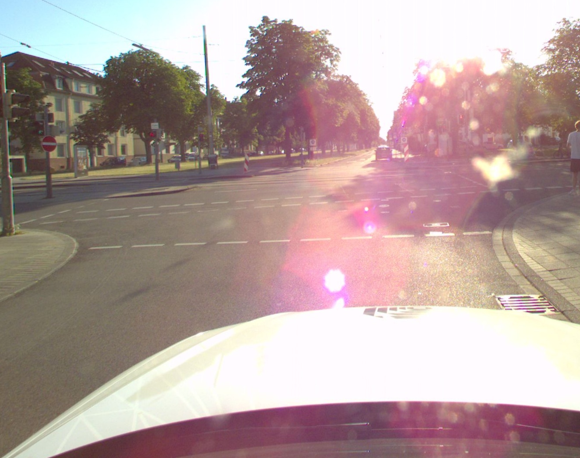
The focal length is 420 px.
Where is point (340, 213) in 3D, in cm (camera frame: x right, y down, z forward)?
(122, -34, 985)

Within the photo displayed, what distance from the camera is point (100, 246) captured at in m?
8.05

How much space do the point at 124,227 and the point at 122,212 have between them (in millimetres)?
2892

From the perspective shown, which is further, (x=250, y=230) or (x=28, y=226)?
(x=28, y=226)

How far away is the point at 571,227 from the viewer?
20.0 ft

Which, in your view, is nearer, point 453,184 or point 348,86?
point 453,184

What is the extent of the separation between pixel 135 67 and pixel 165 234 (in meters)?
56.5

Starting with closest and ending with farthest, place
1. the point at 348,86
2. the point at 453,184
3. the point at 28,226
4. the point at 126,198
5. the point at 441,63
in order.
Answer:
the point at 28,226 < the point at 453,184 < the point at 126,198 < the point at 441,63 < the point at 348,86

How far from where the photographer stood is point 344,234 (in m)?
7.61

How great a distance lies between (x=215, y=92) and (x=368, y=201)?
6573 centimetres

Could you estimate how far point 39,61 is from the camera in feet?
235

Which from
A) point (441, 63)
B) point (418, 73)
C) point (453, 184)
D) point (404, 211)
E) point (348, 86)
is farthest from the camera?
point (348, 86)

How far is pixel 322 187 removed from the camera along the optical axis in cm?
1526

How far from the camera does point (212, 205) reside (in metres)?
12.8

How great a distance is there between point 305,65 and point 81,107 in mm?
49203

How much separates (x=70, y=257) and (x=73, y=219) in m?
5.44

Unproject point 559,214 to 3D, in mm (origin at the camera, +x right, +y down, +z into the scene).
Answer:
(5091, -172, 7188)

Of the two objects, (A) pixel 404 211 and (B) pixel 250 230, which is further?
(A) pixel 404 211

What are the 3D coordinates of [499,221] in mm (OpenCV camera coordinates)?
(3977, -52, 7502)

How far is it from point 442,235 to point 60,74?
7595 cm

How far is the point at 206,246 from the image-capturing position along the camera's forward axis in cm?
744

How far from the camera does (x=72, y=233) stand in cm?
991

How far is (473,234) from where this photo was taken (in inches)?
265
